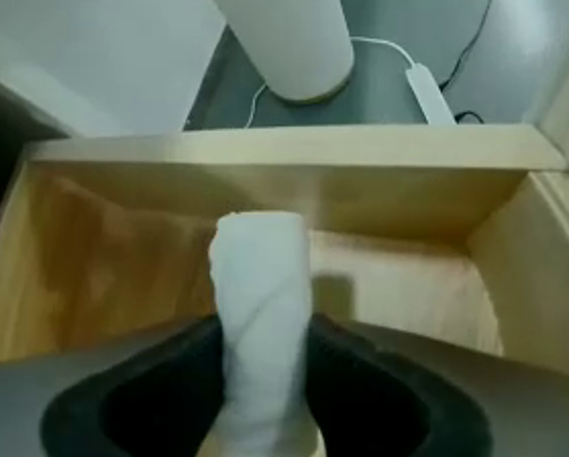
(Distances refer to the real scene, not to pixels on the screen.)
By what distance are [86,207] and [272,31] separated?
1.768 feet

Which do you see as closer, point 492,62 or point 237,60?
point 492,62

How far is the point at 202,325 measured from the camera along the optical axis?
0.10 m

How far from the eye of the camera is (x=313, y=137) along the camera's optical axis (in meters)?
0.10

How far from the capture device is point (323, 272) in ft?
0.62

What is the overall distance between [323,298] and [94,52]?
2.356 feet

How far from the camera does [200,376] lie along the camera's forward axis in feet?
0.30

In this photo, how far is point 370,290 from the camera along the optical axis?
0.18m

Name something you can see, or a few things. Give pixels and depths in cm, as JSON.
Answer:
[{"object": "small white twisted roll", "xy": [262, 325], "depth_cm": 10.1}, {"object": "open wooden drawer", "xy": [288, 151], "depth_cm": 10.1}]

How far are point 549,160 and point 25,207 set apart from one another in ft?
0.89

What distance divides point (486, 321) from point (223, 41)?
3.584ft

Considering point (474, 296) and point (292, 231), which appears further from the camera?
point (474, 296)

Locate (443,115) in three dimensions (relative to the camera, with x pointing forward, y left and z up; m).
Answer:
(0.623, -0.363, 0.243)

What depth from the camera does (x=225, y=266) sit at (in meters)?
0.10

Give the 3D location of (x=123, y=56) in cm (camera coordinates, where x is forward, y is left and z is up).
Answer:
(61.7, 39.5, 40.7)

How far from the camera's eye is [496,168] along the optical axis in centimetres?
7.7

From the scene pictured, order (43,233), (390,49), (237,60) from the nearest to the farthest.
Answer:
1. (43,233)
2. (390,49)
3. (237,60)

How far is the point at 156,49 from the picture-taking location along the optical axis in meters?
0.69
